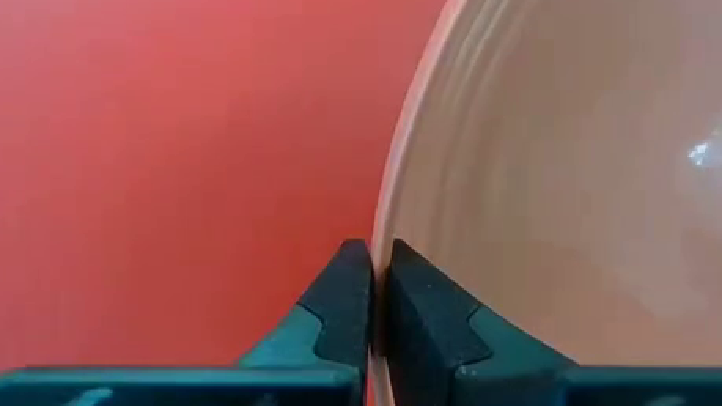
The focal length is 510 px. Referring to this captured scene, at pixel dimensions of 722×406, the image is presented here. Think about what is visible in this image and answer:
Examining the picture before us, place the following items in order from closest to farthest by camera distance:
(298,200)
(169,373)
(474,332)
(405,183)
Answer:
(169,373)
(474,332)
(405,183)
(298,200)

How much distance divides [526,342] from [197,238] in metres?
0.192

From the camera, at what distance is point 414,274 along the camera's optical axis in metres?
0.088

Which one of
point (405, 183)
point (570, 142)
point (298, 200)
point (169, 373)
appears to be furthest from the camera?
point (298, 200)

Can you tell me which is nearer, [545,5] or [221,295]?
[545,5]

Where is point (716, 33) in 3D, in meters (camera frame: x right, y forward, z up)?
(0.085, 0.124, 0.041)

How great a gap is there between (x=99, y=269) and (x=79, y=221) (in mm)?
23

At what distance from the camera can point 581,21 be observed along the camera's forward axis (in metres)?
0.113

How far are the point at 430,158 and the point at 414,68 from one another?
0.195 metres

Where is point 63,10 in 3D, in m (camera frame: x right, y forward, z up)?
(-0.141, 0.227, 0.091)

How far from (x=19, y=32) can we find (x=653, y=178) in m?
0.257

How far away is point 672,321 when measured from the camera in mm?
146

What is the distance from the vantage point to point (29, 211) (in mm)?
208

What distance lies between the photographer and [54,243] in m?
0.210

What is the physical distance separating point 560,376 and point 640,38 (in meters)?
0.109

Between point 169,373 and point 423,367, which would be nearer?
point 169,373

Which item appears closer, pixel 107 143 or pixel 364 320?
pixel 364 320

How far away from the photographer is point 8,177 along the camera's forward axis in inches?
8.18

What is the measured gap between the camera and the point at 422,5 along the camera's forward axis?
30.0 centimetres

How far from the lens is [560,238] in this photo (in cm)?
13.4

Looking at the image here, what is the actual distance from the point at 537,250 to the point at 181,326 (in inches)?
6.27

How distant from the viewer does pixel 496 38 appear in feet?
0.348

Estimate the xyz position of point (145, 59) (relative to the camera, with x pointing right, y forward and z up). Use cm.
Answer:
(-10.3, 23.5, 6.9)
